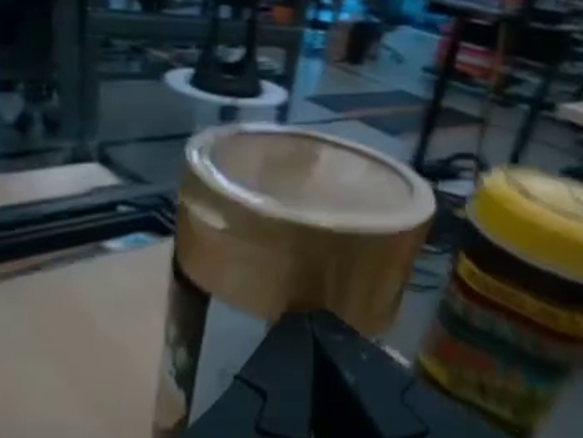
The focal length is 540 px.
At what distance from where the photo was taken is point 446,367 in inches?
6.53

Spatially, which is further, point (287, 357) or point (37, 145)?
point (37, 145)

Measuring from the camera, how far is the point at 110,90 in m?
3.114

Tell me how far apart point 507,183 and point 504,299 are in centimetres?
3.2

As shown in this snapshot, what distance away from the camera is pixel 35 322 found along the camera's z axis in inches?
8.56

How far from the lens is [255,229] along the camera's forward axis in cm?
10.2

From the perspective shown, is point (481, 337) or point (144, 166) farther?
point (144, 166)

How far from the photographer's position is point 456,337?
0.161 m

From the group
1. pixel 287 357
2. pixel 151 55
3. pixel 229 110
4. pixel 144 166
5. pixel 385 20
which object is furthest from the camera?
pixel 385 20

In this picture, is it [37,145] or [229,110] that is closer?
[229,110]

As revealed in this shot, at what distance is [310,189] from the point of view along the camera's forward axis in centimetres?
13.9

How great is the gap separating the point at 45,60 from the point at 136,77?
28.70 inches

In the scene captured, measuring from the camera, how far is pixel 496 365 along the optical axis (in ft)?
0.509

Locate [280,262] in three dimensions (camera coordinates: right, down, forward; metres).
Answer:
(-0.002, 0.008, 0.103)

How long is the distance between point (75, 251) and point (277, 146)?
1.432 feet

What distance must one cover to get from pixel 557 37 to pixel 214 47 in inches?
63.47

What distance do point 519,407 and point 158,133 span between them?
9.232 feet

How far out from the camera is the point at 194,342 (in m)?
0.120

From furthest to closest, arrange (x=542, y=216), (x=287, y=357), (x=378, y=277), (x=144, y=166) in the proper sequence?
1. (x=144, y=166)
2. (x=542, y=216)
3. (x=378, y=277)
4. (x=287, y=357)

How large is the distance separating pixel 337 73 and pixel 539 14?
2545 mm

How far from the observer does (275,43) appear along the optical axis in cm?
316.2

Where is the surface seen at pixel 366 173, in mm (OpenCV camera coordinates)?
(19, -12, 140)

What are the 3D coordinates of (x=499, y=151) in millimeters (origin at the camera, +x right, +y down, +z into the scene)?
(1156, -372, 3089)
